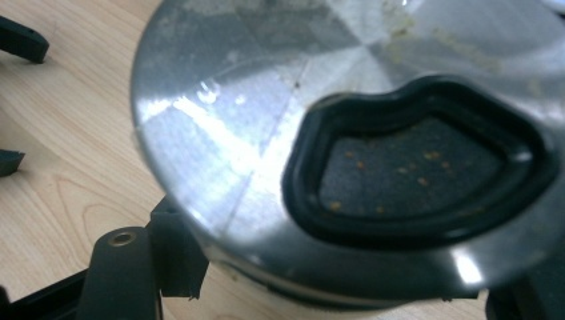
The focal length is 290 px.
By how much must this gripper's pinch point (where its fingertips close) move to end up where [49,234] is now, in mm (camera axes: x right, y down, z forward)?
(-134, 33, 43)

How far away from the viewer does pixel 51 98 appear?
19.8 centimetres

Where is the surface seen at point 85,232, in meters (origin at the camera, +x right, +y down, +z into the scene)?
(-0.106, 0.039, 0.156)

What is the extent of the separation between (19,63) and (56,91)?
4.3cm

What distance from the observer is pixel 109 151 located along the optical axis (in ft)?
0.590

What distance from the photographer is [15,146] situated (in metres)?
0.179

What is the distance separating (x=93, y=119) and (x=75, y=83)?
0.038 meters

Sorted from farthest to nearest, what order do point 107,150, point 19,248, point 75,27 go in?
point 75,27, point 107,150, point 19,248

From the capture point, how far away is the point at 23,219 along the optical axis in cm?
15.8

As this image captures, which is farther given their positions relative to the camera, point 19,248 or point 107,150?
point 107,150

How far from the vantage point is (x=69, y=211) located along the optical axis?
161 mm

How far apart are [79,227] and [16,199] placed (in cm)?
4.3

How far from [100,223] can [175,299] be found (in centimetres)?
6.0

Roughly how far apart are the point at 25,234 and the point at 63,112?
0.267 feet

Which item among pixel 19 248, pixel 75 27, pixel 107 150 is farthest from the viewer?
pixel 75 27

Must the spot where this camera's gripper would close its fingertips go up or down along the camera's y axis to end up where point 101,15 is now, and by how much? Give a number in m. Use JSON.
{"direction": "up", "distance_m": 0.127}

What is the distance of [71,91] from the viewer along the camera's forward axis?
201mm

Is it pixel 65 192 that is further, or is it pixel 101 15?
pixel 101 15

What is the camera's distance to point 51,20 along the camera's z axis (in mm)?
235

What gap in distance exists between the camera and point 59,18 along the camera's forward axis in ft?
0.777

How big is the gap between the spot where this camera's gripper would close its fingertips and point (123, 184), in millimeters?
118

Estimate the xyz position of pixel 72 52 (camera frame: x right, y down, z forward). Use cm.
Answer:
(-15.9, -8.2, 21.8)

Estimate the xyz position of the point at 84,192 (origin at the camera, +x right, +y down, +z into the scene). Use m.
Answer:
(-0.114, 0.019, 0.167)

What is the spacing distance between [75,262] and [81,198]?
0.036 meters

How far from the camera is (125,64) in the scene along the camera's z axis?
0.701 feet
